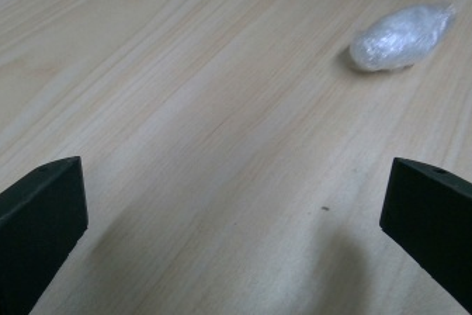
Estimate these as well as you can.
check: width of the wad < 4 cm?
Yes
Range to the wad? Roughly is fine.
13 cm
